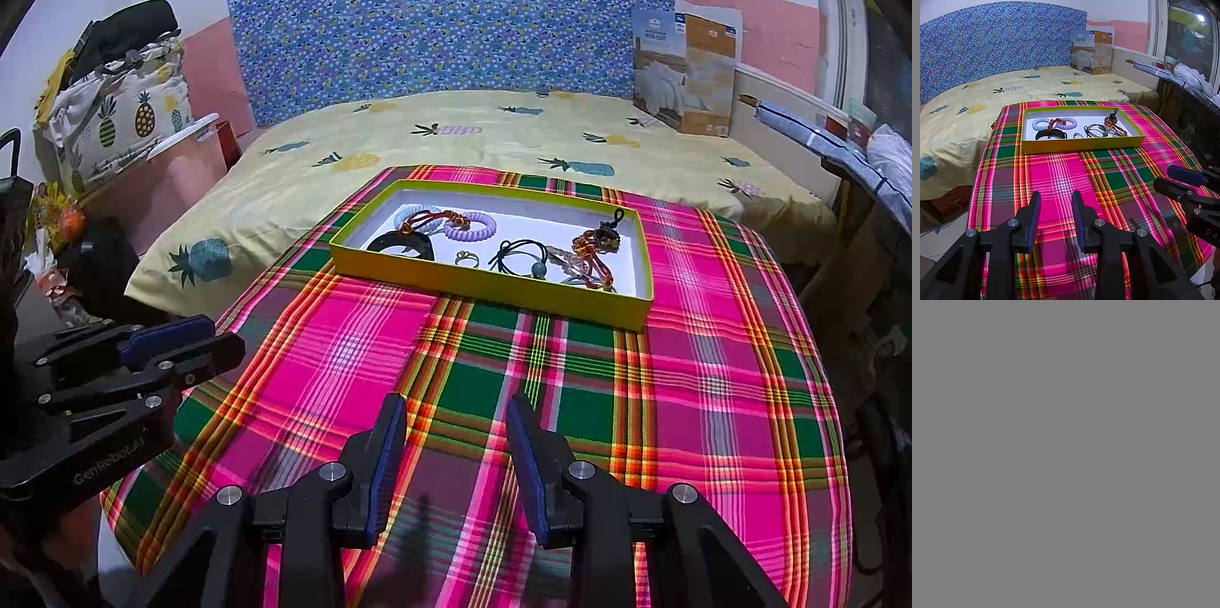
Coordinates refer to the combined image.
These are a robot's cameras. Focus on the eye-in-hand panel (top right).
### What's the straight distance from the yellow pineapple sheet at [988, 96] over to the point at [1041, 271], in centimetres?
88.9

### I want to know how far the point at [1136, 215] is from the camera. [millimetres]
190

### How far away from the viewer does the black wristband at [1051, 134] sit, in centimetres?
31.3

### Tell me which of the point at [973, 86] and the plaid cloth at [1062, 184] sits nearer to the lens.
plaid cloth at [1062, 184]

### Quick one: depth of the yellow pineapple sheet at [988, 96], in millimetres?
716

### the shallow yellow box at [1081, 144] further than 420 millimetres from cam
No

